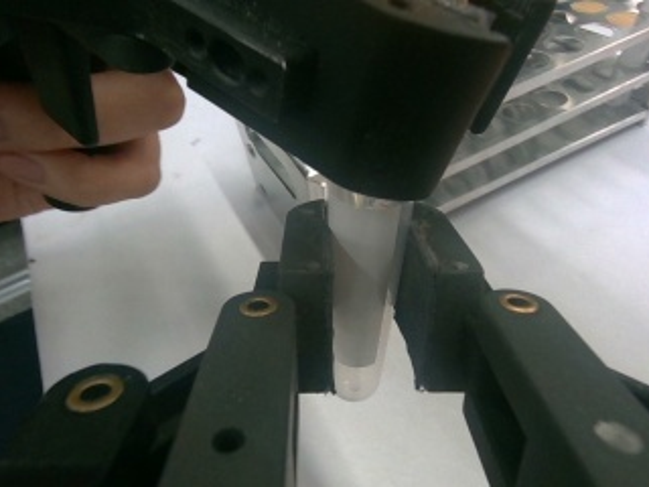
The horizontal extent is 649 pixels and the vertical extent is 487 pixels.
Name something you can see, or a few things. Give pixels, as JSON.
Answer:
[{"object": "clear tube", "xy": [362, 295]}]

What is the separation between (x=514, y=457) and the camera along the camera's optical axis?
0.211ft

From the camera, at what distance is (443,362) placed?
0.268 ft

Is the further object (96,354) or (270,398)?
(96,354)

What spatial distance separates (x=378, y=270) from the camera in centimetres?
8.9

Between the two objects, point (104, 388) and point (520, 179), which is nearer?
point (104, 388)

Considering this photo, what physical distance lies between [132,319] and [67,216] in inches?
4.49

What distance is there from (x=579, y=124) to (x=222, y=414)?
285 millimetres

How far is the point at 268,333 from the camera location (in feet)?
0.22

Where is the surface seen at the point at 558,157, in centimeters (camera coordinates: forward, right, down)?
(26.1, 14.0, -5.2)

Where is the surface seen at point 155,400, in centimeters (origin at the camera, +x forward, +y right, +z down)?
(6.3, -2.4, 2.2)

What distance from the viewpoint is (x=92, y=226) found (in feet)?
0.94

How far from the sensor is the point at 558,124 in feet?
0.85

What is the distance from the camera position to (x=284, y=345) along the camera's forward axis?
0.206ft

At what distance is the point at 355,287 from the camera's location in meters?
0.09

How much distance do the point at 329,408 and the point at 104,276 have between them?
0.15m

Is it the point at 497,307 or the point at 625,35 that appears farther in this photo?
the point at 625,35

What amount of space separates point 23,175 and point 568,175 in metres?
0.27
